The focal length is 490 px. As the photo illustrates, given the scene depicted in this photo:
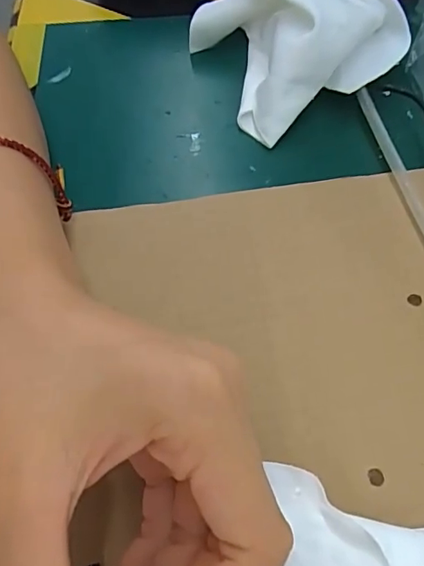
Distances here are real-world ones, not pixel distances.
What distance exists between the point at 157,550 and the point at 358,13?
0.851 ft

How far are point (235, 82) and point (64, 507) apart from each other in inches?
9.38

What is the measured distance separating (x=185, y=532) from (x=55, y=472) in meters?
0.051

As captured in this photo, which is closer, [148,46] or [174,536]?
[174,536]

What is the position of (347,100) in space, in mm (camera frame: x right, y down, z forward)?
(75, -101, 263)

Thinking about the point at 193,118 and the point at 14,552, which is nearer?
the point at 14,552

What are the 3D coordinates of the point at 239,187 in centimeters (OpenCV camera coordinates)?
(1.4, -4.9, 24.5)

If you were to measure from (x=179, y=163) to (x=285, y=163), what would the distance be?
0.184 feet

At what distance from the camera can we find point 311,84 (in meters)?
0.250

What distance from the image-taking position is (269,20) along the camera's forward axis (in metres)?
0.278

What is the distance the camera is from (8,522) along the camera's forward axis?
0.394ft

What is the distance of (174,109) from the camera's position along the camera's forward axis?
27.7 centimetres

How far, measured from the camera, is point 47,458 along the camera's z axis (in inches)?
4.96

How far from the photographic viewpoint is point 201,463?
123 millimetres

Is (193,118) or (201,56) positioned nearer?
(193,118)

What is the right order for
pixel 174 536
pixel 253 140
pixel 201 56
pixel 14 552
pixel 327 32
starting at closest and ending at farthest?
pixel 14 552
pixel 174 536
pixel 327 32
pixel 253 140
pixel 201 56

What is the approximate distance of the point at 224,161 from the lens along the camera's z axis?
0.256 metres

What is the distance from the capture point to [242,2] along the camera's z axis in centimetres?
27.8

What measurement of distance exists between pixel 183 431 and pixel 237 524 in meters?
0.025

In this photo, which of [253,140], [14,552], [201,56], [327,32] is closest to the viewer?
[14,552]

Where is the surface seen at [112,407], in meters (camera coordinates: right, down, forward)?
(-0.025, 0.031, 0.128)

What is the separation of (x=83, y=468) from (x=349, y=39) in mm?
234

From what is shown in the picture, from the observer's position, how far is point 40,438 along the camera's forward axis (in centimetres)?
12.6
